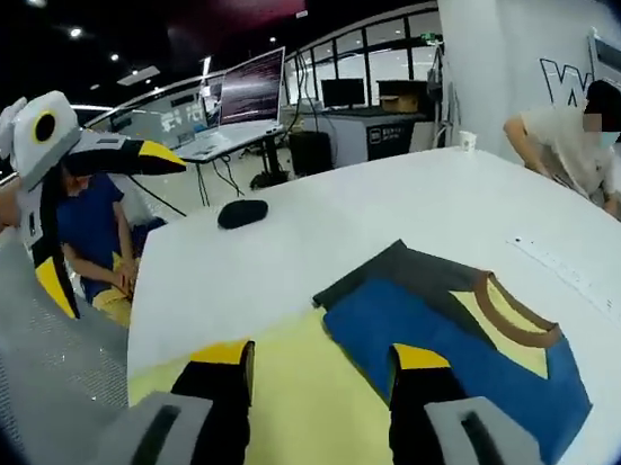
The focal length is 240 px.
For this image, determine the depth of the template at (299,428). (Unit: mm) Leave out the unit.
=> 141
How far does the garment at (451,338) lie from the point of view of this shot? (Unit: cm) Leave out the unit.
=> 18.6
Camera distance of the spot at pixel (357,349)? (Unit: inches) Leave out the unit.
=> 7.7
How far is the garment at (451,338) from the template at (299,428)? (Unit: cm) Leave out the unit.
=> 16.2
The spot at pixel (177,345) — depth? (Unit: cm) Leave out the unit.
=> 21.9
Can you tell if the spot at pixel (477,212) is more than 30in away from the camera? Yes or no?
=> no
